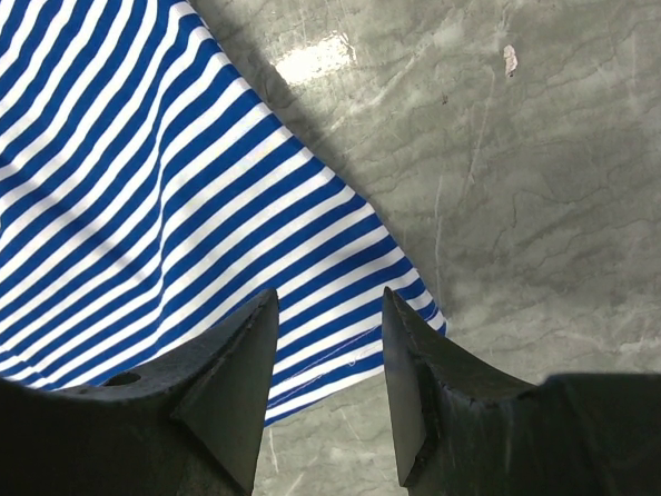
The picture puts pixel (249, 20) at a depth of 14.3 centimeters.
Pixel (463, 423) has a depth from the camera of 4.6 centimeters.
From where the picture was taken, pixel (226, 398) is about 8.8 centimeters away.
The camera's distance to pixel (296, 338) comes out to 18.3 centimeters.
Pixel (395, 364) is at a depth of 10.7 centimeters.
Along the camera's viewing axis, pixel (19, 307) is 22.5 centimeters out.
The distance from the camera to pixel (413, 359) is 8.6 centimeters.
